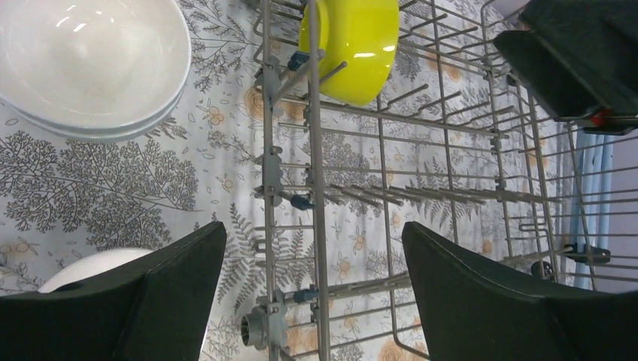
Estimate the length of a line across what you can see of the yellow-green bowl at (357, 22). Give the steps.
Actual size ≈ 5.4 cm
Edges: (325, 53), (395, 53)
Size in pixels = 395 - 325 = 70 px
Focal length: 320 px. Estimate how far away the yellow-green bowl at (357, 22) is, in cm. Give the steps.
Distance = focal length * actual size / size in pixels = 320 * 5.4 / 70 = 24.7 cm
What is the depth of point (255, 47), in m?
0.342
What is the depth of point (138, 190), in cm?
27.4
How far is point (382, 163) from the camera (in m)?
0.400
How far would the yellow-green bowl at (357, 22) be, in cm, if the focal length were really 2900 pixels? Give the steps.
Distance = focal length * actual size / size in pixels = 2900 * 5.4 / 70 = 223.7 cm
